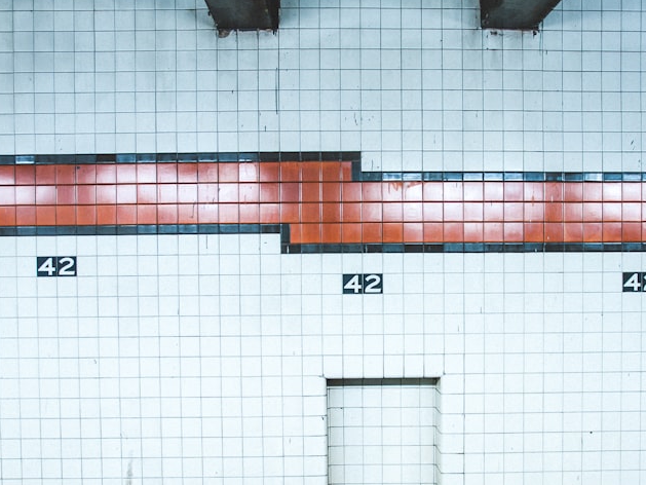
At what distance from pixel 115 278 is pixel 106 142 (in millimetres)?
728

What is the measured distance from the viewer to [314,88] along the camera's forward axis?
3.13m

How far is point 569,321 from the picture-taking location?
9.88 feet

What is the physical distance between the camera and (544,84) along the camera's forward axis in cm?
307

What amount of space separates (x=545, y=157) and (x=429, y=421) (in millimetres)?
1600

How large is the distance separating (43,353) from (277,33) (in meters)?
2.12

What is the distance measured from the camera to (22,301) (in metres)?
3.20

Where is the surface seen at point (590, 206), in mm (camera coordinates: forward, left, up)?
(3022, -1449, 197)

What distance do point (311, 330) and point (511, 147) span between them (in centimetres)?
146

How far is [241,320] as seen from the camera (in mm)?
3114

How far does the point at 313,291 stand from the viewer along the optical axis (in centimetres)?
309

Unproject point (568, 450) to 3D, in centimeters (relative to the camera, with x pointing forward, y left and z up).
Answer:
(300, -134, -114)

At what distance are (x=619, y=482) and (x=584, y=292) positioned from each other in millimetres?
1069

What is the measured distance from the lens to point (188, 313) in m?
3.14

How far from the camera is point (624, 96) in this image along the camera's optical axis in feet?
9.98

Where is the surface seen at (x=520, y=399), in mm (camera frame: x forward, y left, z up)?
(3016, -1076, -854)

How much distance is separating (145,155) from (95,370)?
3.87 feet

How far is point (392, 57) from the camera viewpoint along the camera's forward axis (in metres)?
3.12
